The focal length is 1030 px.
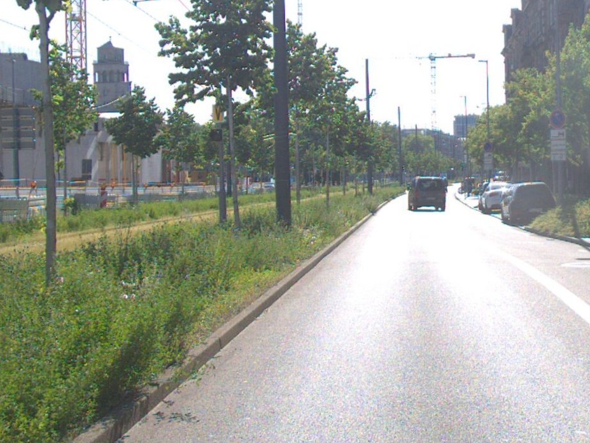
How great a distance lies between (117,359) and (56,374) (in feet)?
1.50

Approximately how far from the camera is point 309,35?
28570mm

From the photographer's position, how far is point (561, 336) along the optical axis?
1014cm

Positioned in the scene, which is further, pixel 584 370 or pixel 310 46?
pixel 310 46

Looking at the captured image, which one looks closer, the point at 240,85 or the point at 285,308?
the point at 285,308

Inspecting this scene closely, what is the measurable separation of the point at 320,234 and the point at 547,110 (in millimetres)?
18513

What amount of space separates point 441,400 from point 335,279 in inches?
352

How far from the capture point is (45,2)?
891 centimetres

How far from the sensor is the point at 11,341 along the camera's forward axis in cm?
683

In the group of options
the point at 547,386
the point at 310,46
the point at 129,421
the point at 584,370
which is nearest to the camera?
the point at 129,421

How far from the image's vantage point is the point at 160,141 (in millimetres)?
49557

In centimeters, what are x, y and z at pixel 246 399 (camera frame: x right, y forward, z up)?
(-33, 747, -120)

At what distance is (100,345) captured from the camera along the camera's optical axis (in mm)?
6682

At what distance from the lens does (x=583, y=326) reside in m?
10.8

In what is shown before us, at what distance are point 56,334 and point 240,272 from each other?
7.23 meters

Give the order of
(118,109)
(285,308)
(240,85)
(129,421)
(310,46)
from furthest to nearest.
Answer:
1. (118,109)
2. (310,46)
3. (240,85)
4. (285,308)
5. (129,421)

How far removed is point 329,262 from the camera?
64.1ft

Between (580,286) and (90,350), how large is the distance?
9.29 metres

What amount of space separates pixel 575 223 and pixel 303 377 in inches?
825

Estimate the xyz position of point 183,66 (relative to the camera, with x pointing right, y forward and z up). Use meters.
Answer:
(-2.01, 19.03, 2.68)

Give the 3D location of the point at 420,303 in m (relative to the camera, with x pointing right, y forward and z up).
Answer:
(1.59, 13.05, -0.99)

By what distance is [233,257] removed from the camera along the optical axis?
46.2 ft

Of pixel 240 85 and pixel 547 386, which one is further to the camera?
pixel 240 85
